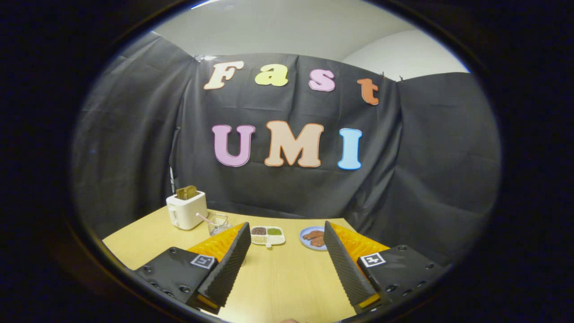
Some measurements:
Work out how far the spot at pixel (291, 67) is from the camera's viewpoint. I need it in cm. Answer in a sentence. The spot at pixel (291, 67) sits 84.1 centimetres from the camera.
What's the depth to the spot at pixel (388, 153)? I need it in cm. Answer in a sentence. The spot at pixel (388, 153) appears at a camera distance of 85.1 centimetres.
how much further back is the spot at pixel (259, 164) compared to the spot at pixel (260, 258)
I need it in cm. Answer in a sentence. The depth of the spot at pixel (259, 164) exceeds that of the spot at pixel (260, 258) by 47.8 centimetres.
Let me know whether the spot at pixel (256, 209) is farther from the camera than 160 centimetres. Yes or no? no
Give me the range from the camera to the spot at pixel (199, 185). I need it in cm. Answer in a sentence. As far as I can tell, the spot at pixel (199, 185) is 93.9 centimetres from the camera.
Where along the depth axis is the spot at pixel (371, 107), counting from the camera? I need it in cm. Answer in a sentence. The scene depth at the spot at pixel (371, 107) is 86.0 centimetres.
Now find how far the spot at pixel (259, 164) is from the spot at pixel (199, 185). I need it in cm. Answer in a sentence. The distance separating the spot at pixel (199, 185) and the spot at pixel (259, 164) is roughly 51.7 centimetres.
